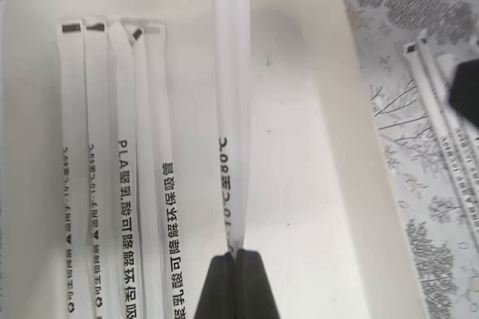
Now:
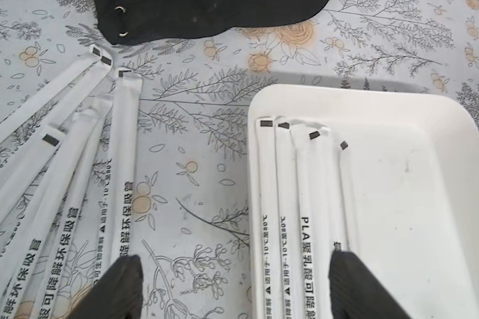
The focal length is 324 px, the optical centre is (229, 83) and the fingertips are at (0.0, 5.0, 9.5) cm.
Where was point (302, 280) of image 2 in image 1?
[116, 218]
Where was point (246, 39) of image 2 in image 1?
out of view
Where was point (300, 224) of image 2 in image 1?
[116, 150]
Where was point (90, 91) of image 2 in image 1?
out of view
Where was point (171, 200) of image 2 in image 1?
out of view
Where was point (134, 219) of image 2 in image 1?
out of view
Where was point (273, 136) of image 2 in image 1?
[81, 43]
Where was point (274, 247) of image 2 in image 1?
[79, 185]
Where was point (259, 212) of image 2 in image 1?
[59, 145]
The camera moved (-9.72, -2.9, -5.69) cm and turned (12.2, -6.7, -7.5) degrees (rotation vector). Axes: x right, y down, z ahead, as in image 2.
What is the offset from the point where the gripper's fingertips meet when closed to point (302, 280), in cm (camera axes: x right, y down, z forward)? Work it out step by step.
Match in image 1: (116, 218)
Lens distortion: small
With the camera's turn undone = (116, 218) rotated by (-12.2, 6.7, 7.5) degrees = (124, 285)
Parallax in x = 124 - 302 = -178 px
Pixels from centre = 124 - 229 = -105 px
Depth = (focal length * move right - pixels from centre * move ahead) / parallax = (324 * (-9.72) - (-105) * (-5.69)) / (-178) = (-3149.28 - 597.45) / (-178) = -3746.73 / (-178) = 21.0 cm
Right of the camera ~ 4.7 cm
Down from the camera ~ 12.0 cm
Offset = (right, down, depth) - fingertips = (4.7, 12.0, 21.0) - (0.0, 5.0, 9.5) = (4.7, 7.0, 11.5) cm
Between the fingers? no
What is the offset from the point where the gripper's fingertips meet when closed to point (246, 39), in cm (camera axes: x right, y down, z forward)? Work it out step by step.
Match in image 1: out of view, so can't triangulate
Depth ~ 29.7 cm
Right of the camera ~ 1.6 cm
Down from the camera ~ -3.7 cm
Offset = (right, down, depth) - fingertips = (1.6, -3.7, 29.7) - (0.0, 5.0, 9.5) = (1.6, -8.7, 20.2) cm
Between the fingers? no
